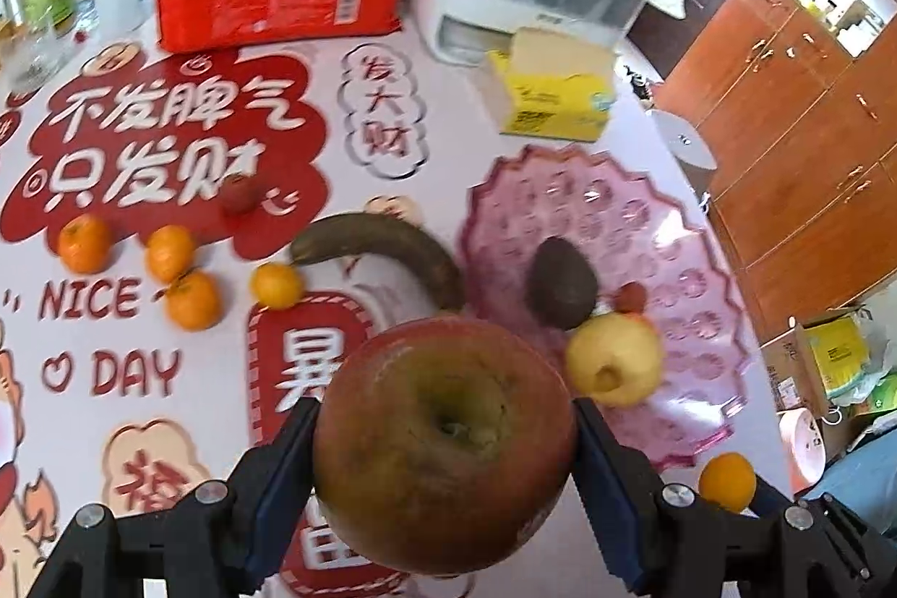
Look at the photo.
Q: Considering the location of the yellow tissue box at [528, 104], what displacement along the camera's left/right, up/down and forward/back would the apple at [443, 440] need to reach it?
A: Right by 8.9 cm, then up by 21.9 cm, then forward by 33.3 cm
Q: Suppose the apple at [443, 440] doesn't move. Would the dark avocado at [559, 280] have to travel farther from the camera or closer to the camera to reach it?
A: Closer
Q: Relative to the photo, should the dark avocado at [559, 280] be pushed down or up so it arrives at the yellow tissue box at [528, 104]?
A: Up
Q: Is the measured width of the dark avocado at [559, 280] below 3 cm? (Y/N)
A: N
